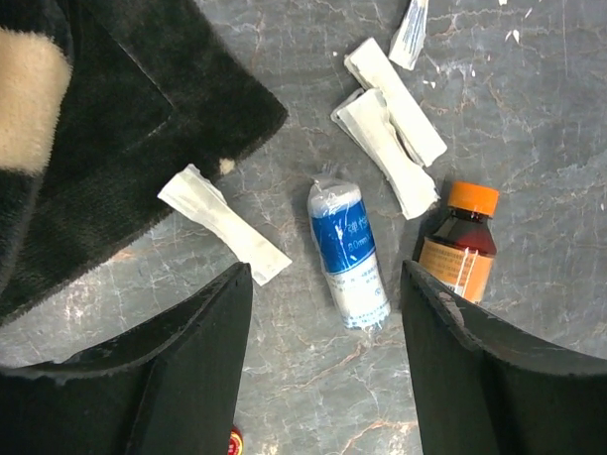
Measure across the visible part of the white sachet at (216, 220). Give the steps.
True size ≈ 8.0 cm
Edge pixels: (172, 177), (273, 276)
Apparent size = √((273 − 172)² + (276 − 177)²) = 141 px
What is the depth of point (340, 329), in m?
0.281
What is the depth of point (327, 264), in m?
0.244
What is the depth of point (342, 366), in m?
0.287
